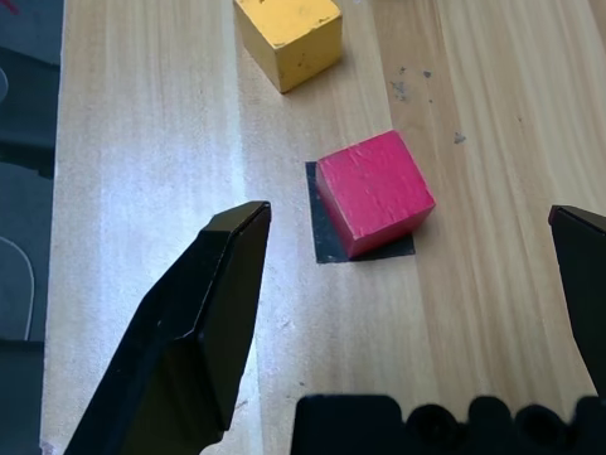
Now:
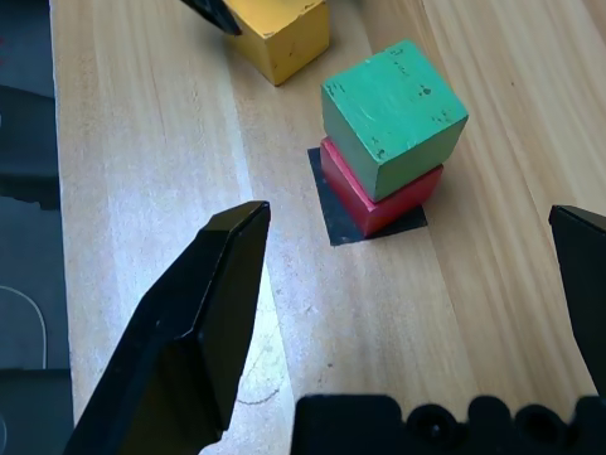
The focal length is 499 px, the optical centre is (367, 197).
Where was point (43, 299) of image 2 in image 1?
[35, 252]
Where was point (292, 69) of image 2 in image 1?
[300, 79]
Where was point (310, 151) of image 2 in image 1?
[308, 165]
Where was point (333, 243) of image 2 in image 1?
[319, 261]
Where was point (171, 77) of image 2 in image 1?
[179, 71]
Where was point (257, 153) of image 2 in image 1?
[255, 159]
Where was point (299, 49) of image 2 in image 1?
[309, 60]
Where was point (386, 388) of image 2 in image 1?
hidden
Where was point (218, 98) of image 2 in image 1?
[223, 99]
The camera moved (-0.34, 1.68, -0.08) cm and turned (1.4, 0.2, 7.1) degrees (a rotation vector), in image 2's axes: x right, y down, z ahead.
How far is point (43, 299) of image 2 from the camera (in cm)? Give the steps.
Same point in image 1: (35, 252)
Lens distortion: small
With the camera's turn undone = (35, 252) rotated by (-1.4, -0.2, -7.1) degrees = (41, 306)
Disparity in y = 306 - 299 = 7 px, too small to triangulate
Depth ~ 95.4 cm
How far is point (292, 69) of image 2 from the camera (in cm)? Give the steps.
Same point in image 1: (300, 79)
Lens distortion: small
With the camera's turn undone = (300, 79) rotated by (-1.4, -0.2, -7.1) degrees = (285, 101)
Disparity in y = 101 - 69 = 32 px
Pixels from centre = 101 - 197 = -96 px
Depth = (focal length * move down - pixels from centre * move ahead) / disparity = (499 * 1.68 - (-96) * (-0.08)) / 32 = (838.32 - 7.68) / 32 = 830.64 / 32 = 26.0 cm
